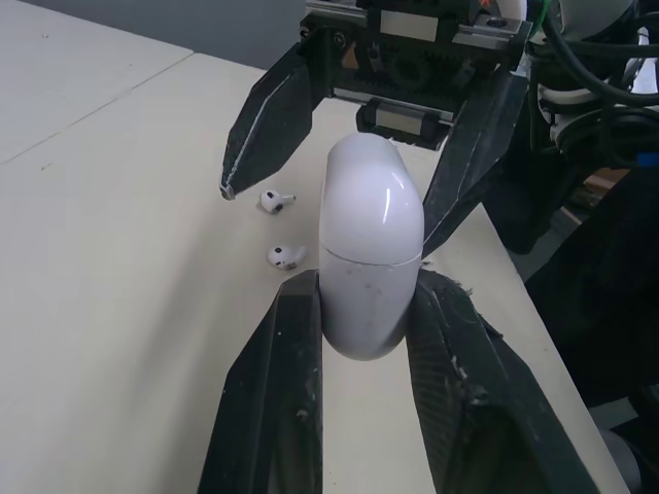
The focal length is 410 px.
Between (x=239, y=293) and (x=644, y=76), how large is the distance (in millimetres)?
274

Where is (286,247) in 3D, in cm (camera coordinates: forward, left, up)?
(26.6, 2.8, -0.1)

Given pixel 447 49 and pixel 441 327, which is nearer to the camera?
pixel 441 327

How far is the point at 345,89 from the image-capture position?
15.7 cm

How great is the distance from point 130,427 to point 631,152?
303mm

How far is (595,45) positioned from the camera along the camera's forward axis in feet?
0.73

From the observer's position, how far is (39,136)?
298 millimetres

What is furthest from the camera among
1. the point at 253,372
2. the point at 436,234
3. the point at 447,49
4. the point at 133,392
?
the point at 133,392

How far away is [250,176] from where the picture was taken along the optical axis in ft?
0.39

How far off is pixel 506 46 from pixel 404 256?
89mm

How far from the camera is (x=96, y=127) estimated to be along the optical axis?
0.33 metres

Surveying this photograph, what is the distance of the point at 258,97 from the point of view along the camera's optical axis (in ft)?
0.40

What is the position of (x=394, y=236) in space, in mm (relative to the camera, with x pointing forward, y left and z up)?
(74, -12, 2)

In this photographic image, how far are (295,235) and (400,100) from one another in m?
0.15

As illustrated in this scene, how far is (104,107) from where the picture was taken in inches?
14.23

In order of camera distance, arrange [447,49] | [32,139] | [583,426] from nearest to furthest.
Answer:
[447,49] < [583,426] < [32,139]

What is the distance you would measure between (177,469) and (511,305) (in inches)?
9.46

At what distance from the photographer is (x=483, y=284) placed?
0.30m

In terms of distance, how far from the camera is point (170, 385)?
0.18 m

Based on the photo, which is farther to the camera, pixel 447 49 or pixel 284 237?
pixel 284 237

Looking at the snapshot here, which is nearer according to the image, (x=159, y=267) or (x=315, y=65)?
(x=315, y=65)

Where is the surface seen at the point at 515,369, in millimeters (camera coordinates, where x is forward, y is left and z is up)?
(62, -29, -19)
